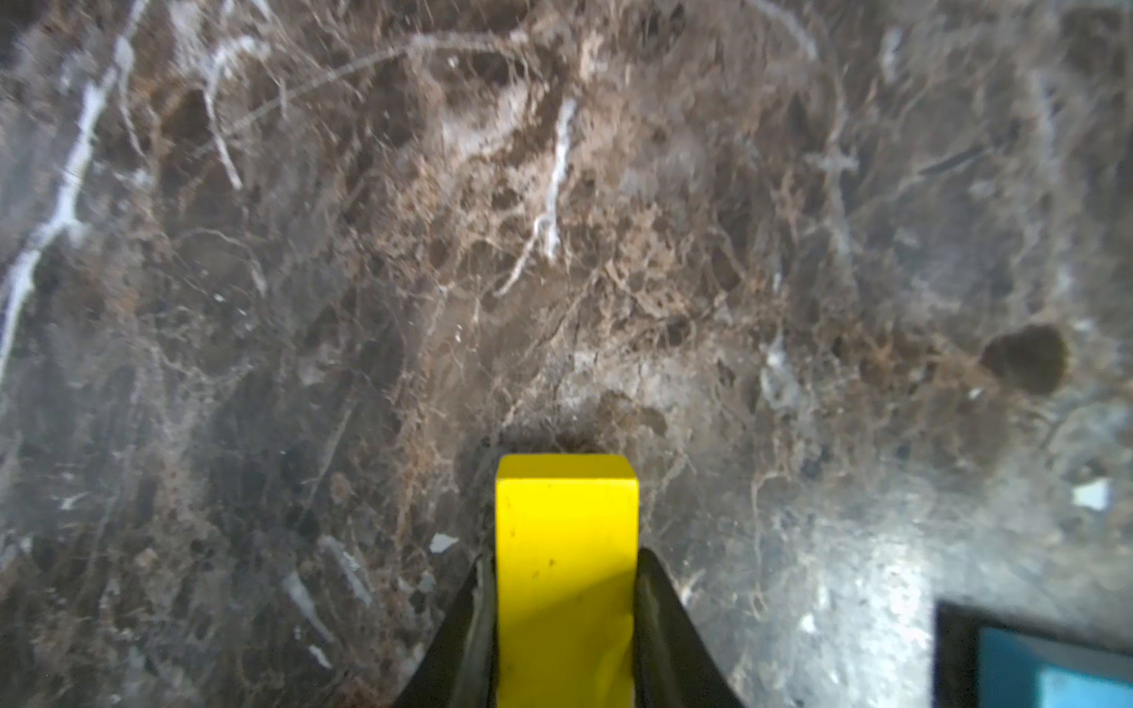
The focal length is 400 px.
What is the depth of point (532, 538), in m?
0.082
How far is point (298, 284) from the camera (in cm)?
13.3
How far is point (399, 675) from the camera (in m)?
0.113
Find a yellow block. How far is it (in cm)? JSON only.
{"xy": [564, 497], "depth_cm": 8.2}
